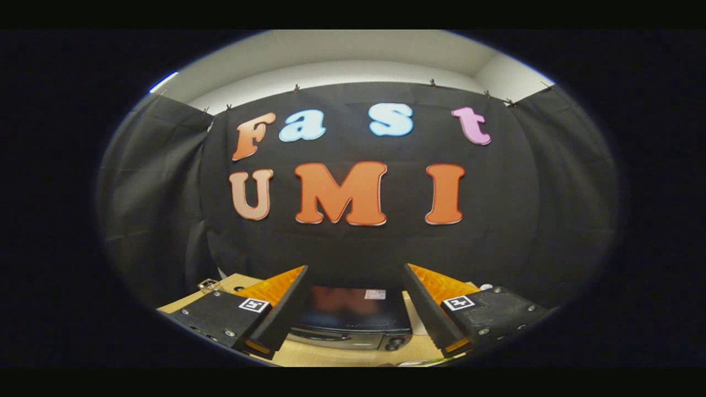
Input: how about the spot at (497, 139), is it farther than 55 inches from the camera
Output: no
Input: Estimate, in the real 3D scene, the distance from the spot at (204, 236) to the spot at (399, 134). [inches]
Output: 47.7 inches
Input: What distance separates the spot at (399, 134) from the camera (inches)?
Output: 25.6 inches
Input: How far does the spot at (304, 87) lie from the point of view of this shot (inches)?
Output: 29.7 inches
Input: Estimate how far from the lens the spot at (242, 280) is. [inches]
Output: 27.5 inches
Input: Okay, the spot at (463, 141) versus the spot at (204, 236): which one's closer to the camera?
Output: the spot at (463, 141)
Input: What's the 3D distance the spot at (304, 87) to the spot at (463, 141) (inches)?
Output: 34.0 inches
